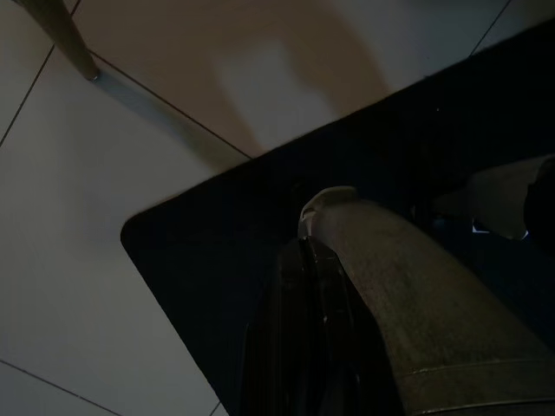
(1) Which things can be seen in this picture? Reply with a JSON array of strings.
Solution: ["dark mat or panel with a rounded corner", "pale tiled floor", "furniture leg", "black gripper jaws", "long grey-brown rounded object", "pale and dark object at the right edge"]
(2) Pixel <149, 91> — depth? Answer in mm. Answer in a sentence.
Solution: The camera sees pixel <149, 91> at a depth of 593 millimetres.
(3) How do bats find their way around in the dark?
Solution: Many bats make high-pitched calls and listen for the echoes.
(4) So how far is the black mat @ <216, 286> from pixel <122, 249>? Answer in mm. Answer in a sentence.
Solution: Measured point to point, the black mat @ <216, 286> and pixel <122, 249> are 180 millimetres apart.
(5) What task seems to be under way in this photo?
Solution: Gripping or reaching for something; unclear
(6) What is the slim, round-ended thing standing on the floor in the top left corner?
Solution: A furniture leg
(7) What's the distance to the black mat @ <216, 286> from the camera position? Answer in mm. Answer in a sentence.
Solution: From the lens, the black mat @ <216, 286> is about 655 millimetres away.
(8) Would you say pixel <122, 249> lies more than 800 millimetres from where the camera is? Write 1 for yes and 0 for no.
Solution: 0
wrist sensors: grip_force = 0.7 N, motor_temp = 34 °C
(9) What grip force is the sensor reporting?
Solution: 0.7 N
